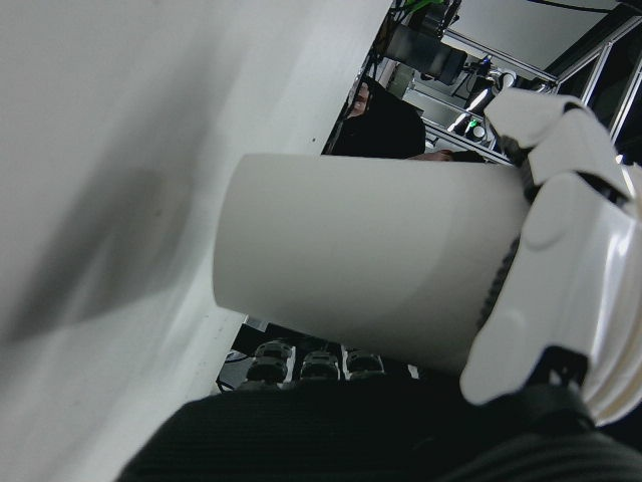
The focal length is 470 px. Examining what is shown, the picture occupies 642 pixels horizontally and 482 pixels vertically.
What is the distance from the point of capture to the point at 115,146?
11.7 centimetres

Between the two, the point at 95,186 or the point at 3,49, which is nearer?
the point at 3,49

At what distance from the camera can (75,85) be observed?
9.4 centimetres

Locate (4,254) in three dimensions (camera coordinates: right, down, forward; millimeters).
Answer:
(-66, 2, 96)

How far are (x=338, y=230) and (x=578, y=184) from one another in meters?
0.075

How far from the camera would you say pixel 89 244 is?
126mm

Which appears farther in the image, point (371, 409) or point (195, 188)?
point (195, 188)

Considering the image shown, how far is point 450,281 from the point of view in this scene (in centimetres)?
14.1

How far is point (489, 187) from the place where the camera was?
146mm

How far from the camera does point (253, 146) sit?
238 millimetres

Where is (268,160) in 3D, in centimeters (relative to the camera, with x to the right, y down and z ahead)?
(-2.0, -3.1, 17.2)

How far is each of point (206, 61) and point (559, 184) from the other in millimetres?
107

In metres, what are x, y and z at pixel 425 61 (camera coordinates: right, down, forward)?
(0.218, -0.386, 0.983)

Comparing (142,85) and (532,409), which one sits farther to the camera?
(142,85)

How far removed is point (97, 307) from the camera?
0.147 meters

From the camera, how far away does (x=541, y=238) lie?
3.61 inches

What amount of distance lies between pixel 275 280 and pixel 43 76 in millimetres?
92

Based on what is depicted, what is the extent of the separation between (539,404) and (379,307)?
0.070 meters

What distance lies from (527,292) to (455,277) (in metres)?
0.051

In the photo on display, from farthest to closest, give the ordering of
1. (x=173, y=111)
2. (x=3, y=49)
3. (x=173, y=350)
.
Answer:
(x=173, y=350) → (x=173, y=111) → (x=3, y=49)

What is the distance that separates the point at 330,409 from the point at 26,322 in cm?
7.7

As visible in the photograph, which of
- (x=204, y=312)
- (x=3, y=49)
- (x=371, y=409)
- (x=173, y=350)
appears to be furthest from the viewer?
(x=204, y=312)

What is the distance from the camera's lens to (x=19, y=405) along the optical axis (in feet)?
0.417
